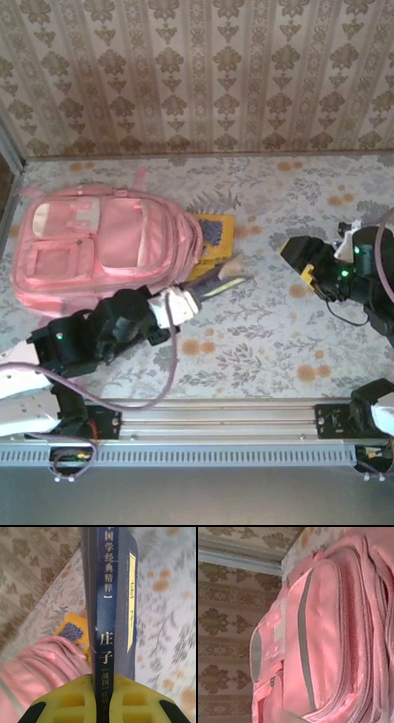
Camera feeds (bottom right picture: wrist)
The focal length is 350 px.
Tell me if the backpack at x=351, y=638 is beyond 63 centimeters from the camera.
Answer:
no
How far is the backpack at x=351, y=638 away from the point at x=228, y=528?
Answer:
56.9 centimeters
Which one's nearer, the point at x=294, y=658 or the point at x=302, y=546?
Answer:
the point at x=294, y=658
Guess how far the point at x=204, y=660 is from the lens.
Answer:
85.3 centimeters
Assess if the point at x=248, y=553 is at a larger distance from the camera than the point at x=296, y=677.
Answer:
yes
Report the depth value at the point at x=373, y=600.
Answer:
37.8 centimeters
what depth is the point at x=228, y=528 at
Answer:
88.5 centimeters
